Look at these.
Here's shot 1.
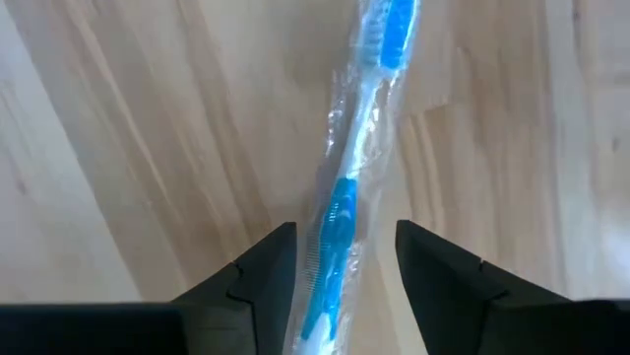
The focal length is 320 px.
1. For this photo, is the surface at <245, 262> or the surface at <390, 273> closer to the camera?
surface at <245, 262>
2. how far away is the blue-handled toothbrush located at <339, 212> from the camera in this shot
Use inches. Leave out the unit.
4.2
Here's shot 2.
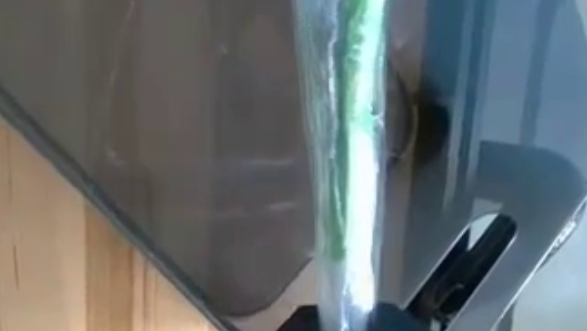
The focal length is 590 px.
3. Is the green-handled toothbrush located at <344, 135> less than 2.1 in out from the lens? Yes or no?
No
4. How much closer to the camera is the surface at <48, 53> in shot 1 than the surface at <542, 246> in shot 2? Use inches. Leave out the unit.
4.3
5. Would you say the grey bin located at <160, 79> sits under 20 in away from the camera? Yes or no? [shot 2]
Yes
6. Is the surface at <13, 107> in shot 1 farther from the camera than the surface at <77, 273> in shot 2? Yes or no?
No
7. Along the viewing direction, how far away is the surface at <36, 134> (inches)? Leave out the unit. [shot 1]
3.8
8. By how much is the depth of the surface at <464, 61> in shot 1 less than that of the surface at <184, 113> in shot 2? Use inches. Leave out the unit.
3.5
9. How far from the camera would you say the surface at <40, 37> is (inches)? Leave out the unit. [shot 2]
6.6
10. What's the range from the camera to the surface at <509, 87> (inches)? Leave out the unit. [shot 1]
4.4
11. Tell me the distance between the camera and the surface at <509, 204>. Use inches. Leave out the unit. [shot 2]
8.3
